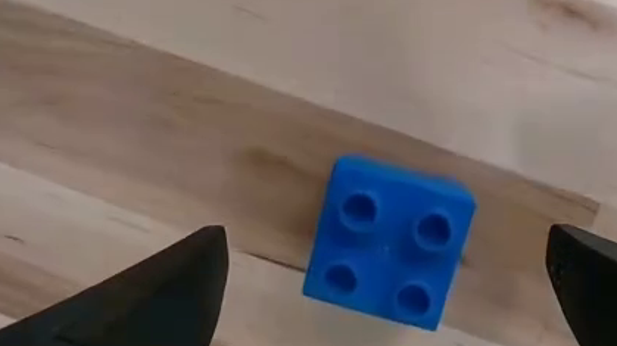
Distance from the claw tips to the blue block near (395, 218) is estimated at 0.3 in.
